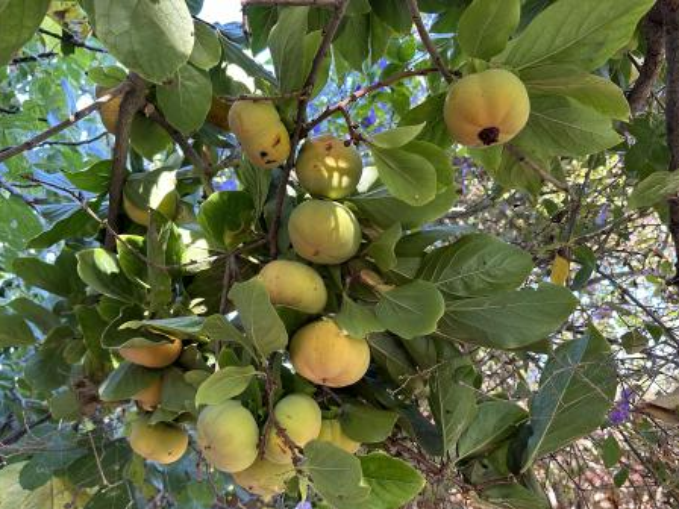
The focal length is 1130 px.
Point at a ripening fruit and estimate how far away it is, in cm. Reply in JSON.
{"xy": [487, 108], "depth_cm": 83.6}
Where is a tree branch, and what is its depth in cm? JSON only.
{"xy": [122, 153], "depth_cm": 103.8}
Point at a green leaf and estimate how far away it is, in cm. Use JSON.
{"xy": [570, 396], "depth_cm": 101.2}
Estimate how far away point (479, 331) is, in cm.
92.8
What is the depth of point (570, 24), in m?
0.84
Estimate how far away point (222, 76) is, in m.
1.10
